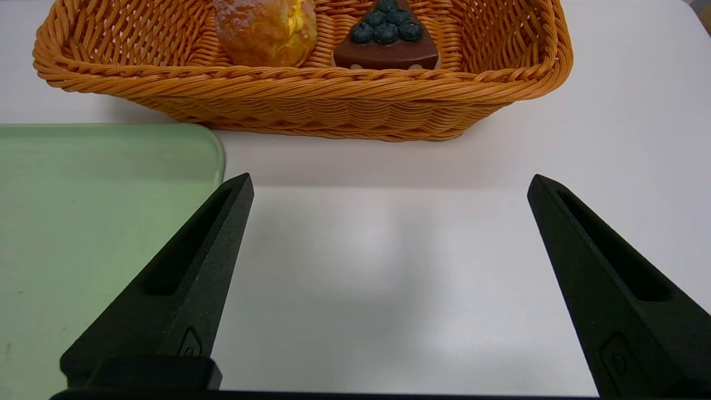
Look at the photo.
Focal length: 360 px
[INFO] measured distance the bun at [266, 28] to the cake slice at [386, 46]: 84 mm
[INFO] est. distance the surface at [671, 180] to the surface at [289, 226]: 277 mm
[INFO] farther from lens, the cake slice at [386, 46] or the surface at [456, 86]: the cake slice at [386, 46]
